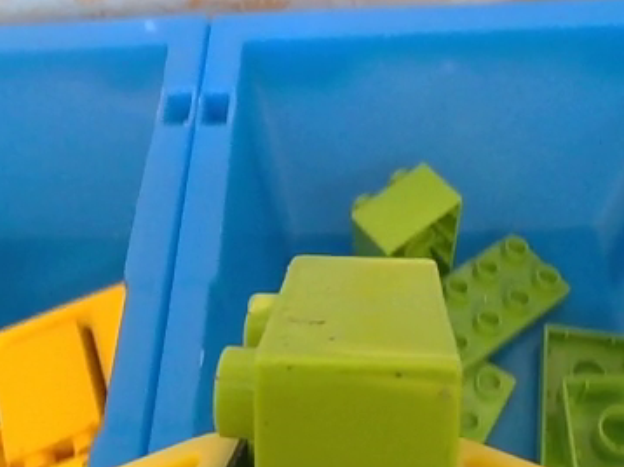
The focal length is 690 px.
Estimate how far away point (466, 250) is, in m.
0.271
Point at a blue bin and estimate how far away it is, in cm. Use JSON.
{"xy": [616, 131], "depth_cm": 22.6}
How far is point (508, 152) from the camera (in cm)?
23.7
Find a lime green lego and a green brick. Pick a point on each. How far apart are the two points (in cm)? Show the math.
Lime green lego: pixel (349, 387), depth ≈ 6.1 cm
Green brick: pixel (508, 288), depth ≈ 25.0 cm
Difference across the image ≈ 6.6 cm
Depth difference = 25.0 - 6.1 = 18.9 cm
Distance = sqrt(difference across the image^2 + depth difference^2) = sqrt(6.6^2 + 18.9^2) = 20.0 cm
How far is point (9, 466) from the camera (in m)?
0.220
